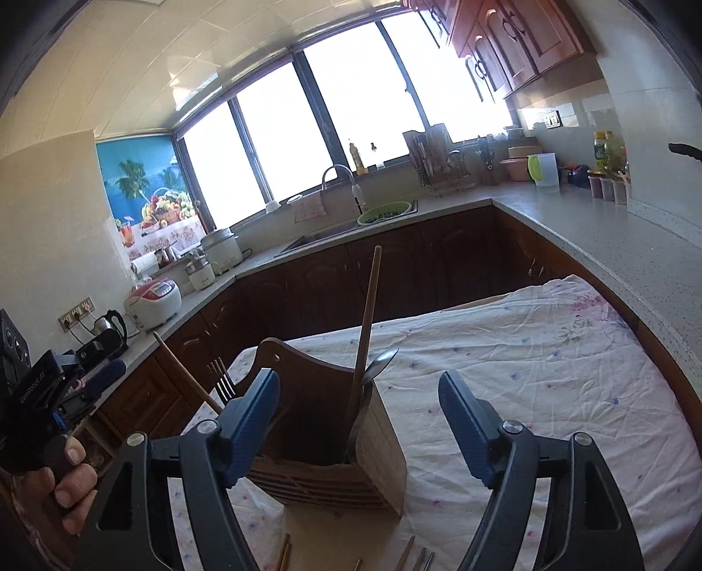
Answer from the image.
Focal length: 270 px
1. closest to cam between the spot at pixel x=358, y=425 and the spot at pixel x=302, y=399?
the spot at pixel x=358, y=425
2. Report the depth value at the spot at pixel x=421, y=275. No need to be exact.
1253 mm
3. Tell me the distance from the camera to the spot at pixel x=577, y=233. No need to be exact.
442 mm
